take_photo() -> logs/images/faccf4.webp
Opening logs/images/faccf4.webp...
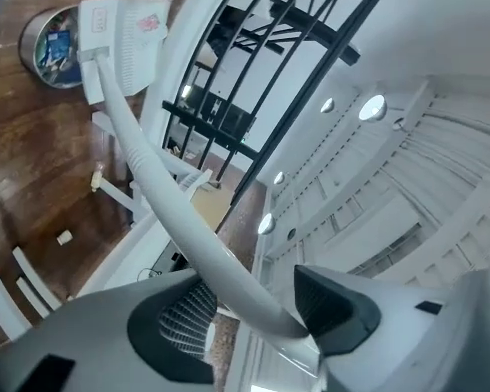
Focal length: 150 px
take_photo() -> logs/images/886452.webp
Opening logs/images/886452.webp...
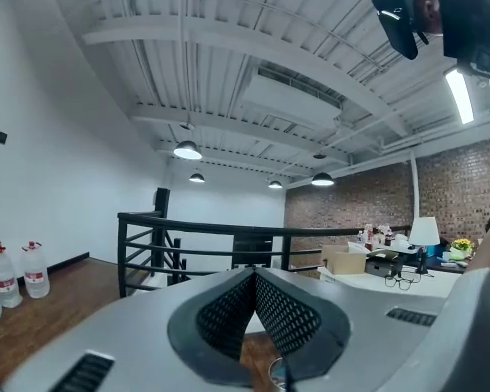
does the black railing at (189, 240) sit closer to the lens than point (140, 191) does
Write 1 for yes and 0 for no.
0
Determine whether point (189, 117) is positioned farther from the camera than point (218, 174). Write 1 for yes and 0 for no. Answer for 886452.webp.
0
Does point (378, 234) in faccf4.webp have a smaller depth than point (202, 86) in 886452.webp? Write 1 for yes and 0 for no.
1
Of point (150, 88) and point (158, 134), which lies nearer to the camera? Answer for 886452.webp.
point (150, 88)
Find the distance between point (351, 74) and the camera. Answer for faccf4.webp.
roughly 3.08m
